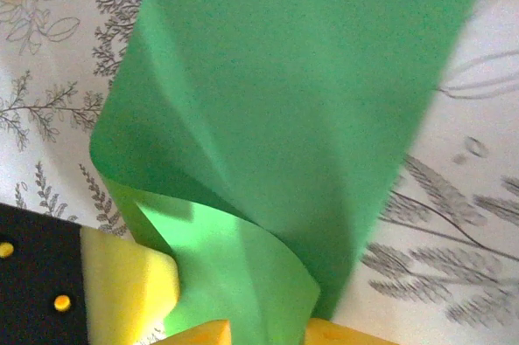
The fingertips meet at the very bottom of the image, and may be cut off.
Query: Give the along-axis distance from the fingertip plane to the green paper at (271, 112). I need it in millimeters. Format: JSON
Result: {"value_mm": 30}
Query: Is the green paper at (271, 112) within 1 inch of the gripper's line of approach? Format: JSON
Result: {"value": false}
